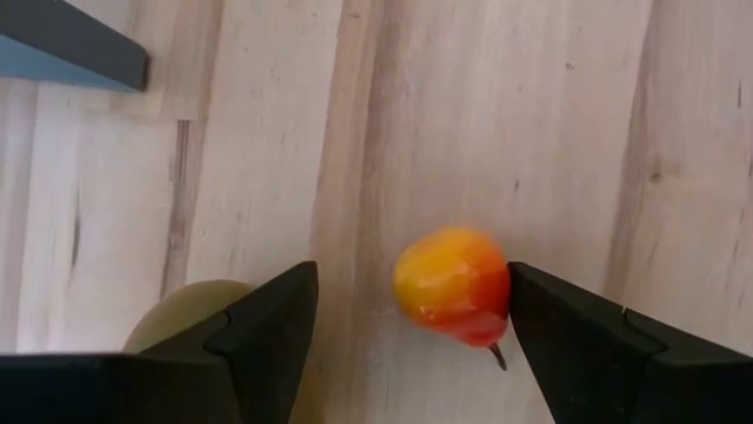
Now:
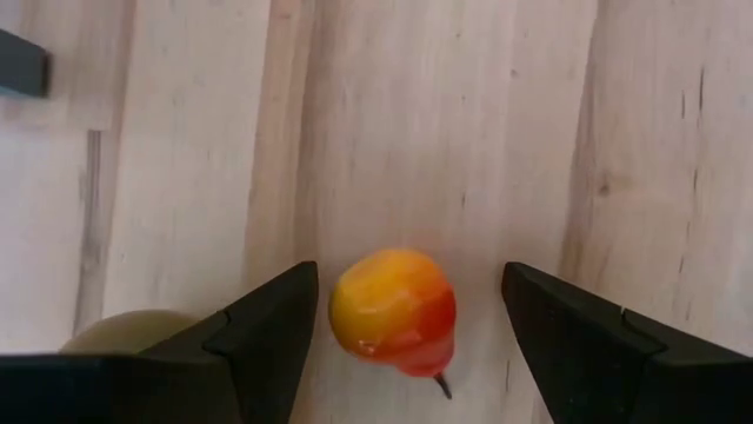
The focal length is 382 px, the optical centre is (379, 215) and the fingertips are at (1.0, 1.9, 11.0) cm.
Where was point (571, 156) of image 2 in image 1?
[623, 145]
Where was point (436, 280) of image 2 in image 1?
[492, 253]
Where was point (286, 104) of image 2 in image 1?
[354, 95]
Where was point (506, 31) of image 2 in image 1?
[561, 27]
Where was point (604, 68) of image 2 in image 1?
[658, 59]
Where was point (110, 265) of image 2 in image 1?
[192, 241]
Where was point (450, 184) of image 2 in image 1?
[504, 171]
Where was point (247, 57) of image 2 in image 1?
[320, 53]
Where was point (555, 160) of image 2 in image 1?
[608, 149]
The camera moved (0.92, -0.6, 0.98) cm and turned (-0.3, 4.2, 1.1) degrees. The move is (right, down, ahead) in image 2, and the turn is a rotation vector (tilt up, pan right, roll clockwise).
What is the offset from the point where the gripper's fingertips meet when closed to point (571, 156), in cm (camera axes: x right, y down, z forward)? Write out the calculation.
Same point in image 1: (623, 145)
Lens distortion: small
With the camera's turn undone = (623, 145) rotated by (0.3, -4.2, -1.1) degrees = (584, 142)
Parallax in y = 142 - 156 = -14 px
Pixels from centre = 142 - 215 = -73 px
Depth = (focal length * move down - pixels from centre * move ahead) / parallax = (382 * (-0.6) - (-73) * 0.98) / (-14) = (-229.2 - (-71.54)) / (-14) = -157.66 / (-14) = 11.3 cm
Right of the camera = (x - centre x) * depth / focal length = (571 - 379) * 11.3 / 382 = 5.7 cm
Down from the camera = (y - centre y) * depth / focal length = (156 - 215) * 11.3 / 382 = -1.7 cm
From the fingertips = (right, down, depth) - fingertips = (5.7, -1.7, 11.3) - (1.0, 1.9, 11.0) = (4.7, -3.6, 0.3) cm
Is that point where the fingertips would close? no
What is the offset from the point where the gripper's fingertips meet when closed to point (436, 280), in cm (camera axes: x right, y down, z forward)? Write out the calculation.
Same point in image 1: (492, 253)
Lens distortion: small
With the camera's turn undone = (492, 253) rotated by (0.3, -4.2, -1.1) degrees = (463, 248)
Parallax in y = 248 - 280 = -32 px
Pixels from centre = 248 - 215 = 33 px
Depth = (focal length * move down - pixels from centre * move ahead) / parallax = (382 * (-0.6) - 33 * 0.98) / (-32) = (-229.2 - 32.34) / (-32) = -261.54 / (-32) = 8.2 cm
Right of the camera = (x - centre x) * depth / focal length = (436 - 379) * 8.2 / 382 = 1.2 cm
Down from the camera = (y - centre y) * depth / focal length = (280 - 215) * 8.2 / 382 = 1.4 cm
From the fingertips = (right, down, depth) - fingertips = (1.2, 1.4, 8.2) - (1.0, 1.9, 11.0) = (0.2, -0.5, -2.8) cm
Is that point where the fingertips would close? maybe
